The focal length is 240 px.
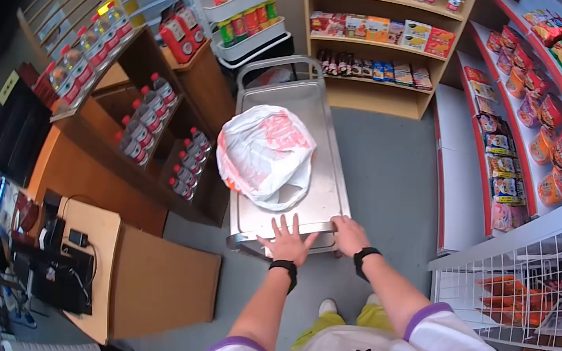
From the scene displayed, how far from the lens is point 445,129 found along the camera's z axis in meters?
1.512

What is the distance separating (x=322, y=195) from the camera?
2.727 feet

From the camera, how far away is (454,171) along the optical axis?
1293 millimetres

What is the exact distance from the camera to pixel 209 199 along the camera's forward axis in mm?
1460

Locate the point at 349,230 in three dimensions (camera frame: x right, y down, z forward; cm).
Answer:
(16.1, 13.0, 54.4)

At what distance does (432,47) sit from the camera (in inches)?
46.42

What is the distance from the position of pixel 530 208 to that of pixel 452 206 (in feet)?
2.443

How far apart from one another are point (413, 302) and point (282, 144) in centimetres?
73.1

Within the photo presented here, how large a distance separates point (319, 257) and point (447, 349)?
145.3cm

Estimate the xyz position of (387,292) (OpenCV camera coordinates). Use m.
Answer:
(0.175, 0.197, 0.343)

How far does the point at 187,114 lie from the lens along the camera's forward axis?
4.009ft

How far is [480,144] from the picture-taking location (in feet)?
3.283

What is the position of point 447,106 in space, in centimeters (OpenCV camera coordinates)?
(127.3, -60.1, 152.9)

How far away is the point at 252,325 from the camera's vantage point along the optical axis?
318 mm

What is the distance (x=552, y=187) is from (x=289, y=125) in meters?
1.043

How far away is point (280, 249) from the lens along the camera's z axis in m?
0.554
